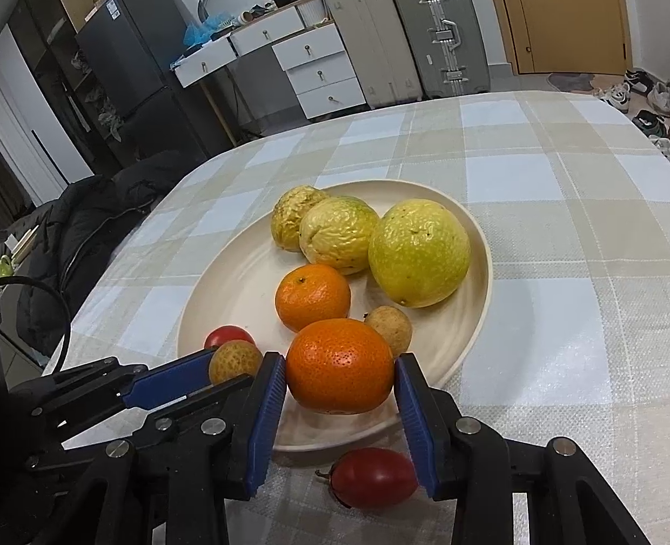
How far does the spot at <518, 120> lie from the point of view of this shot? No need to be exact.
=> Roughly 0.34 m.
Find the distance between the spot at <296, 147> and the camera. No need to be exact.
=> Roughly 0.50 m.
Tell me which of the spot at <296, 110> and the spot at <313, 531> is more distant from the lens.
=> The spot at <296, 110>.
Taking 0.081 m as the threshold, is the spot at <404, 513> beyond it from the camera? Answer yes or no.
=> Yes.
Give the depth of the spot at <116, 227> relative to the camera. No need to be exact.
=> Roughly 0.80 m.
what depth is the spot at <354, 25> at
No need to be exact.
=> Roughly 1.54 m.
